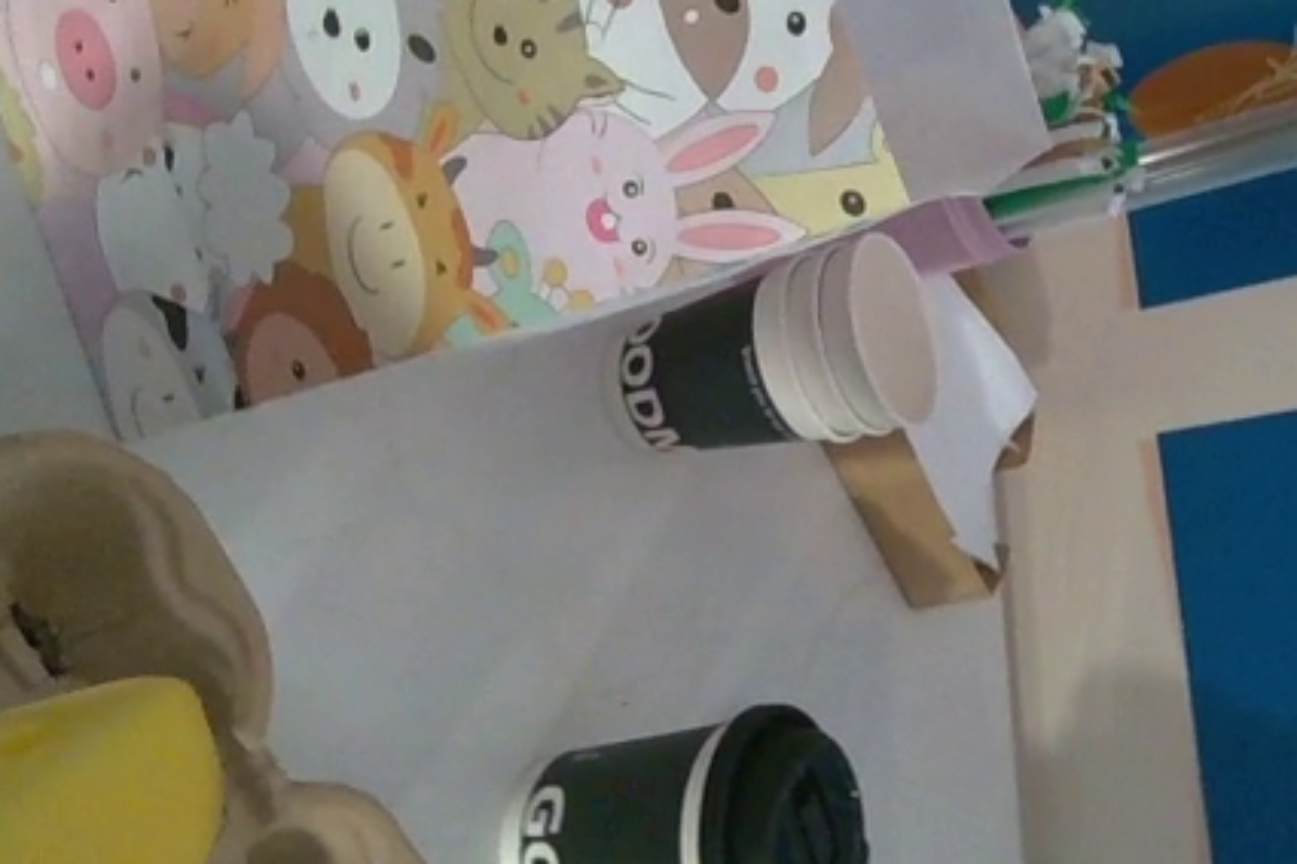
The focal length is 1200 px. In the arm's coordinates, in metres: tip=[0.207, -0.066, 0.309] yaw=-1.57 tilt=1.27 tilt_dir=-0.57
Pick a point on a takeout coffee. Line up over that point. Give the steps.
Takeout coffee: at (697, 853)
Going straight down, the gripper lands: left of the picture
Offset right in the picture: about 0.270 m
Offset up in the picture: about 0.005 m
Picture right, in the arm's axes = (cos(yaw), sin(yaw)) = (cos(-1.57), sin(-1.57)) = (0.001, -1.000)
Picture up, in the arm's axes = (-sin(yaw), cos(yaw)) = (1.000, 0.001)
Move = offset right * picture right + offset up * picture up = 0.270 * (0.001, -1.000) + 0.005 * (1.000, 0.001) = (0.005, -0.270) m
Target = tip + move = (0.207, -0.066) + (0.005, -0.270) = (0.212, -0.336) m
Length of the move = sqrt(0.005^2 + (-0.270)^2) = 0.270 m
Lined up before the move (within 0.02 m)? 0.270 >= 0.02, so no
